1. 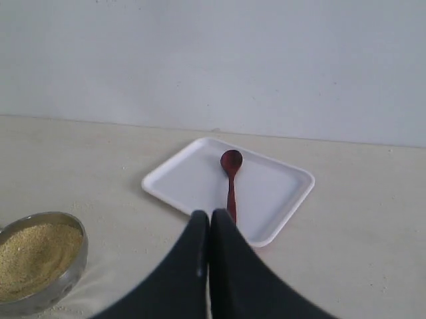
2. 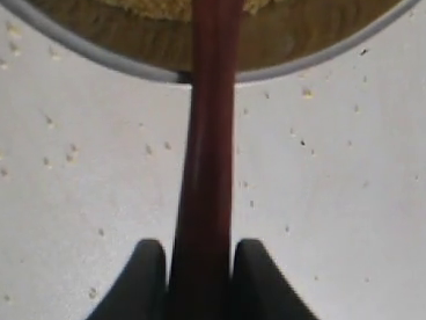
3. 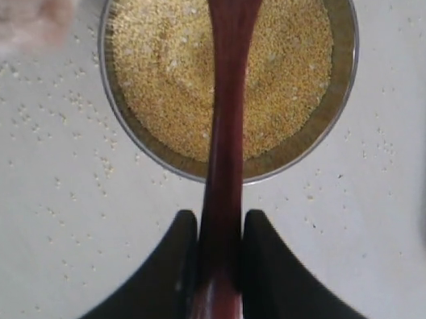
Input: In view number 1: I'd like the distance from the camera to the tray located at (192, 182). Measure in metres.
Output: 0.581
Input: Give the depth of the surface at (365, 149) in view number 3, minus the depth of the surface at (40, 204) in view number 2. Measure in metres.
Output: 0.121
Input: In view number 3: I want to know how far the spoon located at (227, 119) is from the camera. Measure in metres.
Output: 0.106
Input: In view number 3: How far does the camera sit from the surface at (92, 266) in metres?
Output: 0.285
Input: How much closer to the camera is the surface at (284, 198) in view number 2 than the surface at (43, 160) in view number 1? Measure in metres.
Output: 0.439
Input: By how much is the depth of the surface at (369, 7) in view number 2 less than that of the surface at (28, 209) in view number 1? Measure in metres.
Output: 0.437
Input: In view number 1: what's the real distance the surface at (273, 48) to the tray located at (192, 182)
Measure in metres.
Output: 0.277
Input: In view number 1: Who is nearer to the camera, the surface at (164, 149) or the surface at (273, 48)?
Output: surface at (273, 48)
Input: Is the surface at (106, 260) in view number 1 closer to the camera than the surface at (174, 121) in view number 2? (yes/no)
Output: No.
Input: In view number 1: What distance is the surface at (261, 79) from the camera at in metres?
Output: 0.620
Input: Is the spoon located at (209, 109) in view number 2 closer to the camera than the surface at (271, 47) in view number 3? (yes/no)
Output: Yes.
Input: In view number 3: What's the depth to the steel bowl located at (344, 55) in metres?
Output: 0.213
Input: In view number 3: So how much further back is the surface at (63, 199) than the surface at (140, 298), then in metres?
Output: 0.193
